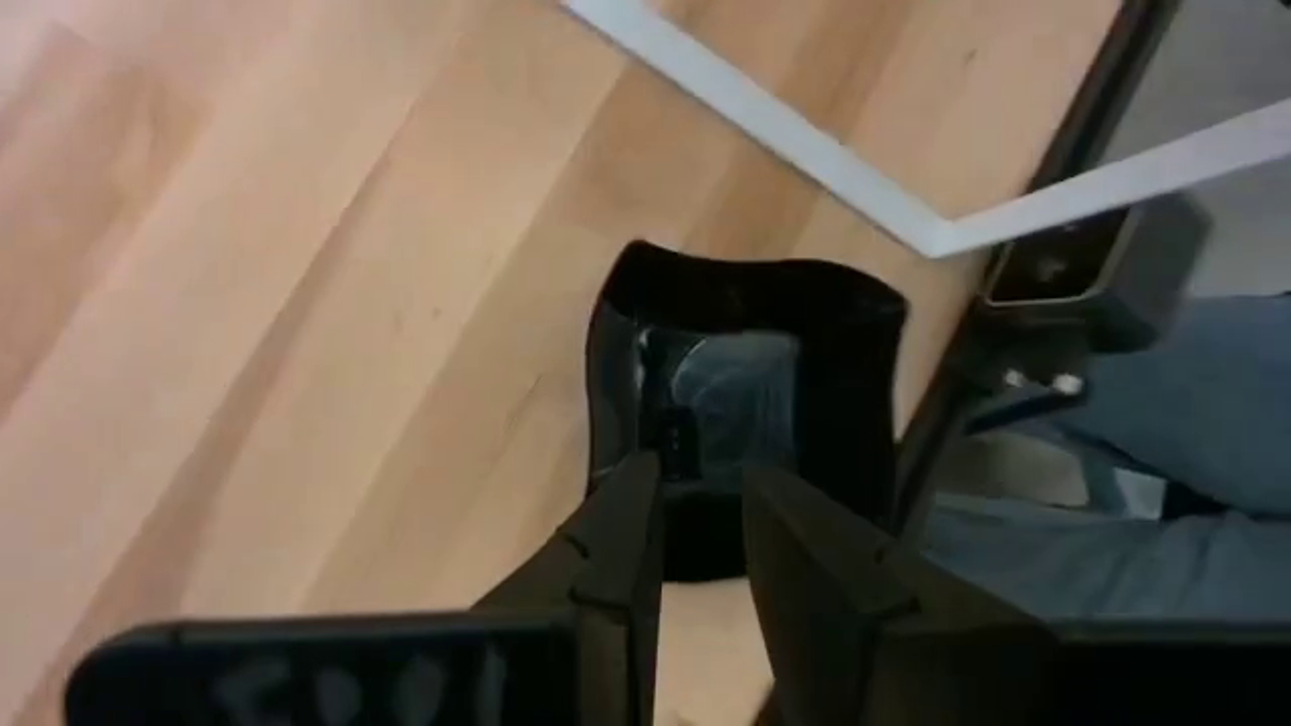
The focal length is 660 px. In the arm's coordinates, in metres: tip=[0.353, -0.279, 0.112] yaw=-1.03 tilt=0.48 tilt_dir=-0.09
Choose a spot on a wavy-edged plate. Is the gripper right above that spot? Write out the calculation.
Wavy-edged plate: pixel (809, 364)
Where the gripper would land: (596, 441)
Offset right in the picture ~ 0.065 m
Offset up in the picture ~ 0.023 m
Picture right, in the arm's axes = (cos(yaw), sin(yaw)) = (cos(-1.03), sin(-1.03)) = (0.515, -0.857)
Picture up, in the arm's axes = (-sin(yaw), cos(yaw)) = (0.857, 0.515)
Move = offset right * picture right + offset up * picture up = 0.065 * (0.515, -0.857) + 0.023 * (0.857, 0.515) = (0.053, -0.044) m
New position = tip + move = (0.353, -0.279) + (0.053, -0.044) = (0.406, -0.323) m
Length of the move = sqrt(0.053**2 + (-0.044)**2) = 0.069 m
Lined up (within 0.02 m)? 0.069 >= 0.02, so no
